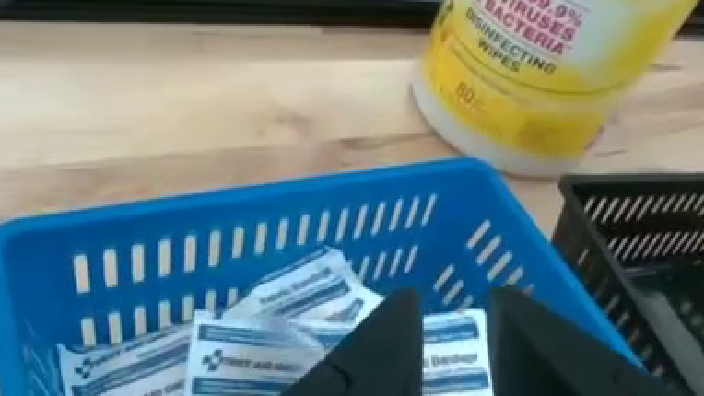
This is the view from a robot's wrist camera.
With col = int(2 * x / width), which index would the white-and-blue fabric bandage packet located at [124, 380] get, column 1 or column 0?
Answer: Column 0
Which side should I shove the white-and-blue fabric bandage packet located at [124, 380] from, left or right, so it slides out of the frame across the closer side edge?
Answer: Right
